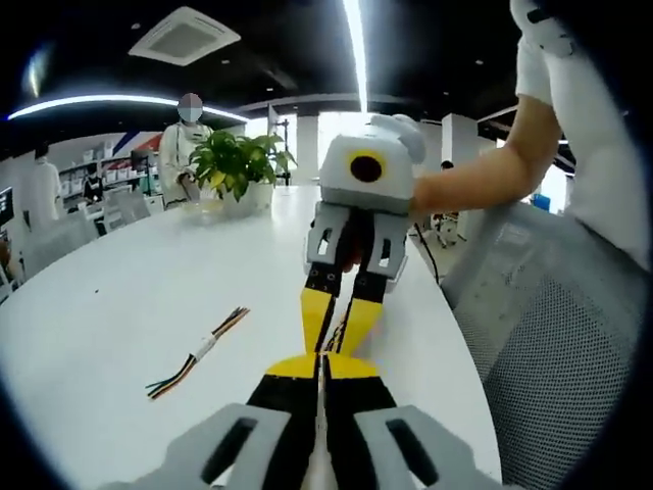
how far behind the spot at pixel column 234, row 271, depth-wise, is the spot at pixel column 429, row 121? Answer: approx. 402.7cm
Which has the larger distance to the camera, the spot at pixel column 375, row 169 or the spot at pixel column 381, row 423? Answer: the spot at pixel column 375, row 169
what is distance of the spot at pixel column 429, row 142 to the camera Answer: approx. 456.6cm
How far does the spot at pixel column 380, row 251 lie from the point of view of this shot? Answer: approx. 16.1cm
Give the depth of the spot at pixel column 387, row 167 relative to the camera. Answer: approx. 14.4cm
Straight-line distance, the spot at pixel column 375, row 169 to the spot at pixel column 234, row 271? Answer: approx. 29.2cm
